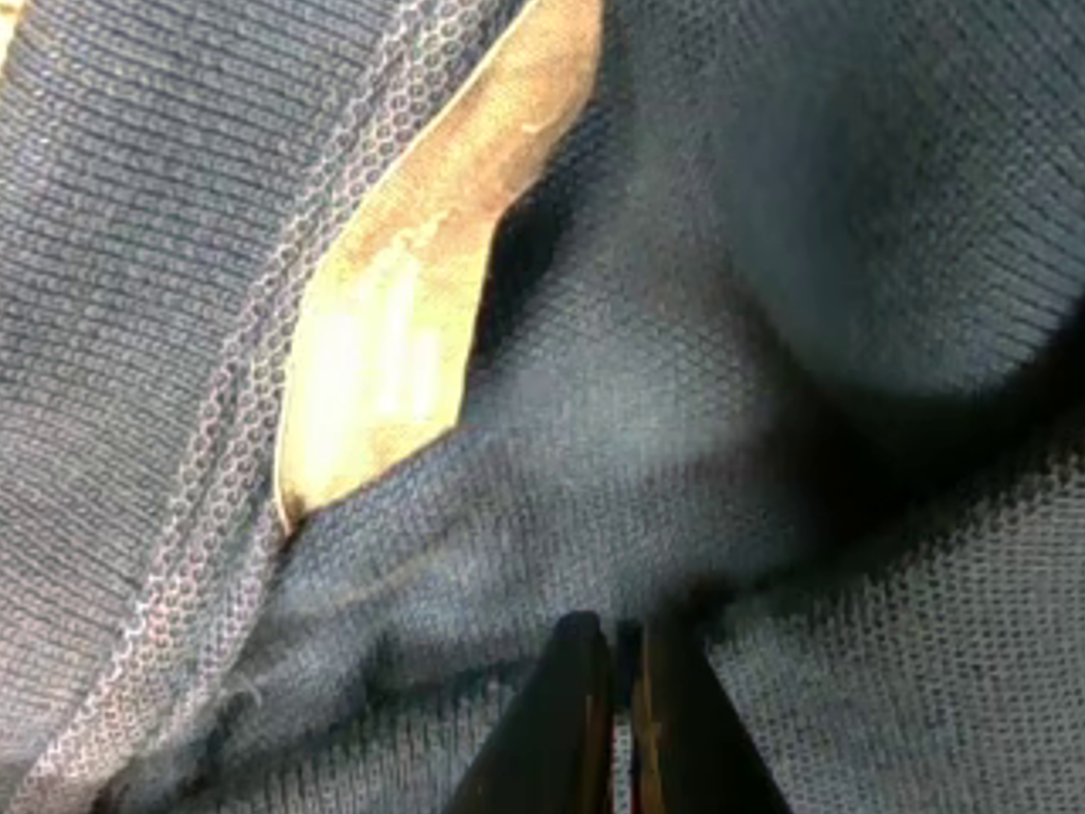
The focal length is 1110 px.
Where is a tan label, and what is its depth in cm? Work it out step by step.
Location: (395, 289)
Opposite edges: (317, 508), (524, 6)
Size in pixels = sqrt((524 - 317)^2 + (508 - 6)^2) = 543 px
Real size ≈ 4.3 cm
Distance = focal length * real size / size in pixels = 1110 * 4.3 / 543 = 8.8 cm
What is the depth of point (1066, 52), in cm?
7.4
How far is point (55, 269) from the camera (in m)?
0.081
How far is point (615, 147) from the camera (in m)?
0.087
